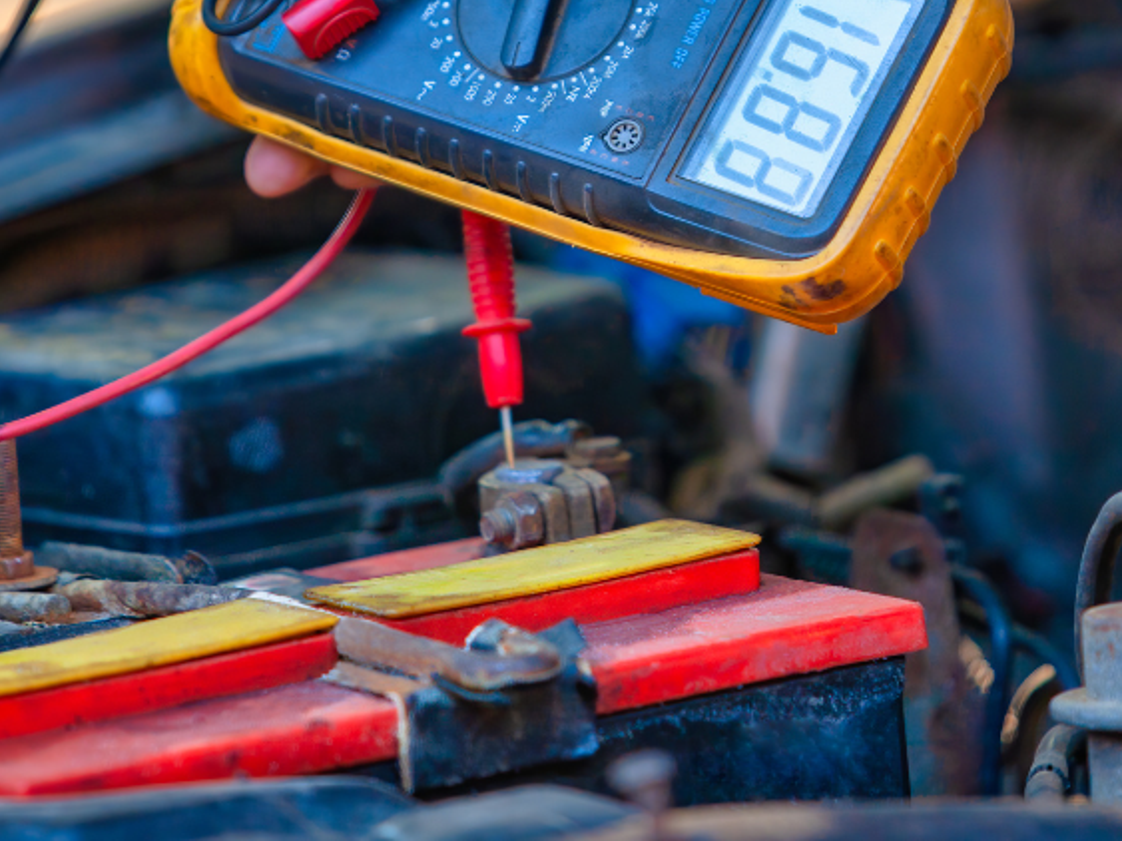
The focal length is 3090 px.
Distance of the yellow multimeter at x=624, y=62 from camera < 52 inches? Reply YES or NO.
YES
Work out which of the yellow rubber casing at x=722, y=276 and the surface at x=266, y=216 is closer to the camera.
The yellow rubber casing at x=722, y=276, it seems.
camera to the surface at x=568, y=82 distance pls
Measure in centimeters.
I'd estimate 77.4 centimeters.
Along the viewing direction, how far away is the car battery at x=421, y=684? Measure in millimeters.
646 millimeters.
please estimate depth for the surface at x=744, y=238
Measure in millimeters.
Somewhere near 731 millimeters.
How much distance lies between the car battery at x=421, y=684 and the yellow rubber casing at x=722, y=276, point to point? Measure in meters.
They're about 0.133 meters apart.
